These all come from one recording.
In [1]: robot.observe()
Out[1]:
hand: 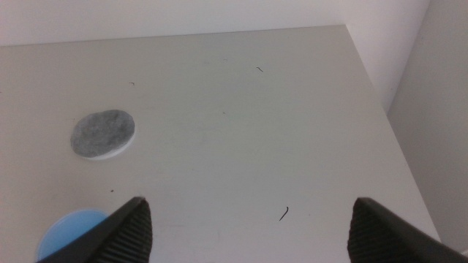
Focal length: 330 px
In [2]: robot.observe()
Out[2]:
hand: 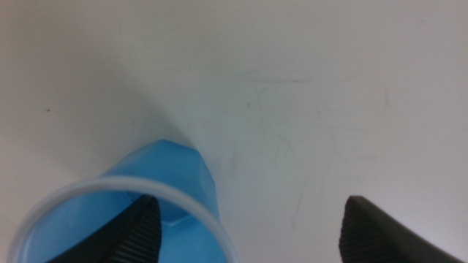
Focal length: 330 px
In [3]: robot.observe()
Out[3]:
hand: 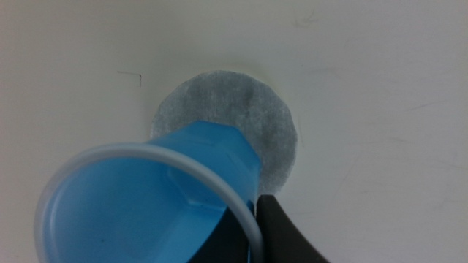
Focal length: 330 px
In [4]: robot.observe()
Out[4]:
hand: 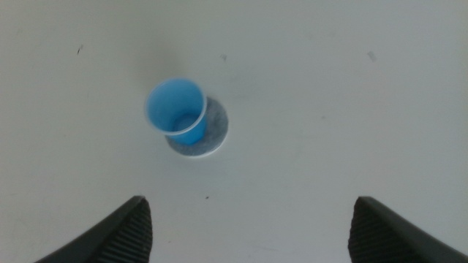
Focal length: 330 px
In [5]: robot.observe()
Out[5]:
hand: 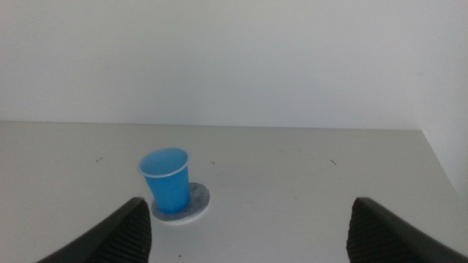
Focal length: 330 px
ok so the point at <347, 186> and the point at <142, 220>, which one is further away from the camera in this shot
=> The point at <347, 186>
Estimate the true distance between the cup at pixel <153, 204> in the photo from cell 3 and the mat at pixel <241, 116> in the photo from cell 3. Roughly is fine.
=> 7 centimetres
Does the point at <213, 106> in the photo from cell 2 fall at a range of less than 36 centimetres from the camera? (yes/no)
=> Yes
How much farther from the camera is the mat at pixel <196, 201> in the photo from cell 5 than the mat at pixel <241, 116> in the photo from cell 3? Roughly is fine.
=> 30 centimetres
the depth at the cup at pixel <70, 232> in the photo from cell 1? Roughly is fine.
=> 30 centimetres
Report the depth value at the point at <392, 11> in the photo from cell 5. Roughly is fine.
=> 52 centimetres
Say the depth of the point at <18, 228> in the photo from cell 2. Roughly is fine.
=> 17 centimetres
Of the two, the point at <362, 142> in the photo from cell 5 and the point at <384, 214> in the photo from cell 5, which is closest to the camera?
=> The point at <384, 214> in the photo from cell 5
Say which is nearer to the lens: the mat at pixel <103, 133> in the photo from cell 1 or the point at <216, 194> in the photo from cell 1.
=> The point at <216, 194> in the photo from cell 1
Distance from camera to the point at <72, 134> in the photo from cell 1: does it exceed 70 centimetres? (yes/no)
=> No
